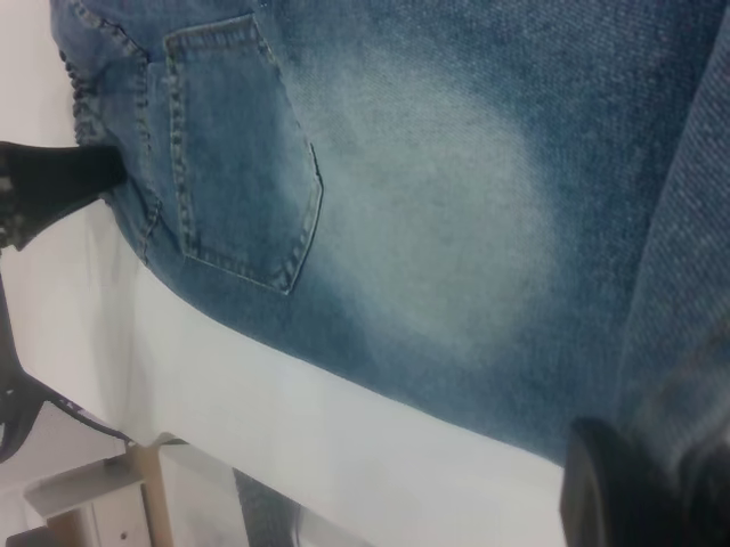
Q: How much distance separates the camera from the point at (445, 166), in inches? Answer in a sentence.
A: From the lens, the point at (445, 166) is about 8.3 inches away.
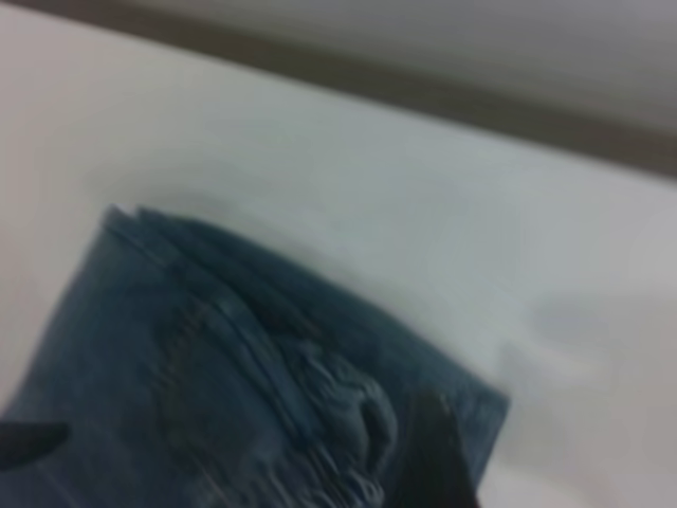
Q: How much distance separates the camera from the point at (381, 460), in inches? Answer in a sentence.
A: From the lens, the point at (381, 460) is about 16.3 inches away.
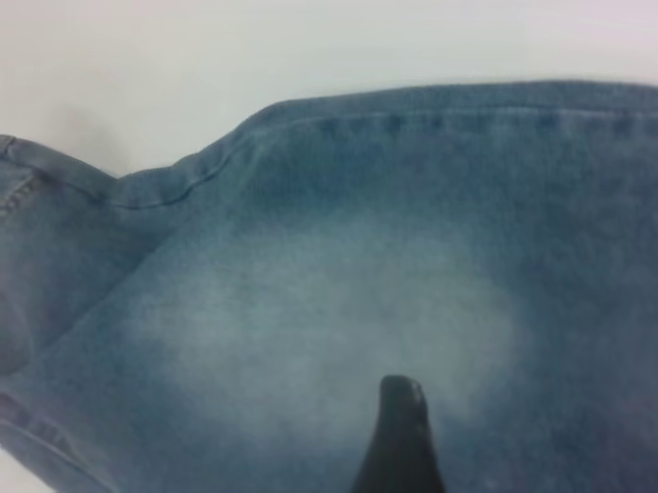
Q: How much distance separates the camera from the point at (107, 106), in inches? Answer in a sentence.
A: From the lens, the point at (107, 106) is about 16.1 inches away.
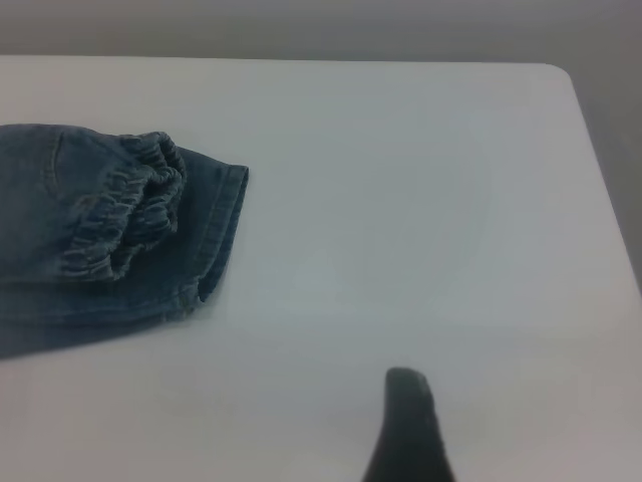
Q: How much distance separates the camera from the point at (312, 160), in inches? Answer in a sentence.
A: From the lens, the point at (312, 160) is about 25.5 inches away.
